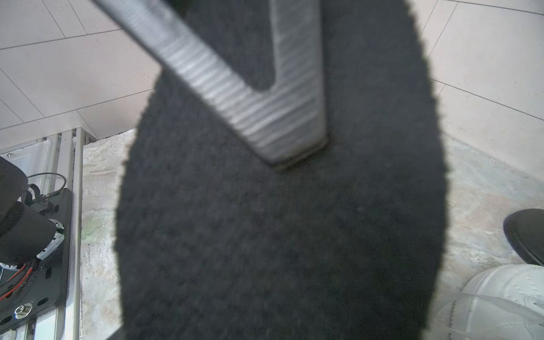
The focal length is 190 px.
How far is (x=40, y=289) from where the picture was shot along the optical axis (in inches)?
9.68

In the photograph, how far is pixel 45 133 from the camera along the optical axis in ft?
1.543

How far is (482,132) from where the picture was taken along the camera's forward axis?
0.403 metres

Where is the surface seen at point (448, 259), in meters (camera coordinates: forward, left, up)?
(0.261, -0.254, -0.101)

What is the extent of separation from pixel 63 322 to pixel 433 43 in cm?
78.3

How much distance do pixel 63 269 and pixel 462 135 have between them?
30.19 inches

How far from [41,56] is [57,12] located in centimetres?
9.2

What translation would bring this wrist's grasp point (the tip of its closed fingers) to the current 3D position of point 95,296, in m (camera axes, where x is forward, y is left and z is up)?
(0.153, 0.220, -0.090)

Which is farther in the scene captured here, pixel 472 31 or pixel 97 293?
pixel 472 31

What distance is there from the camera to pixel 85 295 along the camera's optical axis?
0.818 ft

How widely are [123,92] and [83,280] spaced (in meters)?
0.432

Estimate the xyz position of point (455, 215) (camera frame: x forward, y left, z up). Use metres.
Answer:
(0.303, -0.306, -0.052)

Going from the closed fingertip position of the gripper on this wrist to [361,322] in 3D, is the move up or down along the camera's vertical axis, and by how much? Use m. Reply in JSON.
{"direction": "up", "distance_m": 0.022}

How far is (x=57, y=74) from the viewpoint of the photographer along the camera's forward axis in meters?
0.422

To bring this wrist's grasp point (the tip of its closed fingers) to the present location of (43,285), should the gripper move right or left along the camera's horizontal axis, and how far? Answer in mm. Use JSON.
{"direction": "left", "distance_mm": 289}

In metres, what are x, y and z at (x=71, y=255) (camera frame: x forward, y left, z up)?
(0.283, 0.285, -0.103)

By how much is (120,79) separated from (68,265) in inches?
16.35

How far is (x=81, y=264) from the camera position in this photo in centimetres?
27.5

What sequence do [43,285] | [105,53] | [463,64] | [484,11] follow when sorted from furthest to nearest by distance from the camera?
1. [105,53]
2. [463,64]
3. [484,11]
4. [43,285]

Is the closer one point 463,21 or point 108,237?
point 108,237

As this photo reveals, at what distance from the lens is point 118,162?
40.9cm

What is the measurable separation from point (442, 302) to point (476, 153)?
1.091ft

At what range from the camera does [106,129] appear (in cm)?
52.1

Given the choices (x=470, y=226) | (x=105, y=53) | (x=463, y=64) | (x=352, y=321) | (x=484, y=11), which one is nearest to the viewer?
(x=352, y=321)

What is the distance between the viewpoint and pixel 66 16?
38.0 centimetres

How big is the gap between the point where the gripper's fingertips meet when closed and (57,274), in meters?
0.330

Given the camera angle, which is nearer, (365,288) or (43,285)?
(365,288)
